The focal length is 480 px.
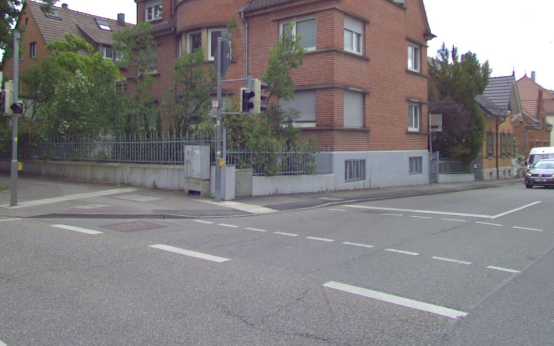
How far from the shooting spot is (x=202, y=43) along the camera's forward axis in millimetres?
23485

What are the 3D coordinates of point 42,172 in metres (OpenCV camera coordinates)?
(-9.67, 0.01, 18.93)

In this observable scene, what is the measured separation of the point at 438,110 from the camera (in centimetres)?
2819

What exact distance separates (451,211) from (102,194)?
390 inches

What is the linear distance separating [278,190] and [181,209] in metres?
4.01

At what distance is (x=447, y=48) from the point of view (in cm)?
3154

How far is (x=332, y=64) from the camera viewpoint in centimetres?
1758

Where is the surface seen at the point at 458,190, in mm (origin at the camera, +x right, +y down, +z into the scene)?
(8556, 765, 23720)

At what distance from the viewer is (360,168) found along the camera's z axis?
63.6 feet

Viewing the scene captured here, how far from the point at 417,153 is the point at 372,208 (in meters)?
11.0

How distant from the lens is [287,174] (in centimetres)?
1599

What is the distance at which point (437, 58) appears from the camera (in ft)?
104

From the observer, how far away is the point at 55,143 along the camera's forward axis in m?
19.7

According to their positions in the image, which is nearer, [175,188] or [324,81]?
[175,188]

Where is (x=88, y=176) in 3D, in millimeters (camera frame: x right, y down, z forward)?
(-6857, 164, 16874)

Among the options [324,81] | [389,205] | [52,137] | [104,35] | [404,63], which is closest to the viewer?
[389,205]

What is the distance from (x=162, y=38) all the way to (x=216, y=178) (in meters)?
12.7

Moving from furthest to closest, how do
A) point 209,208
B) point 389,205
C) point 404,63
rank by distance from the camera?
point 404,63 → point 389,205 → point 209,208

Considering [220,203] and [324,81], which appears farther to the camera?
[324,81]

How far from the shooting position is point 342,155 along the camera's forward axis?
18.2 metres

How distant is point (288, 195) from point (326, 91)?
15.3 ft

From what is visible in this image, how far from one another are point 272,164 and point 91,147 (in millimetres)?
7283

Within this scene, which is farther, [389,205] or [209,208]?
[389,205]
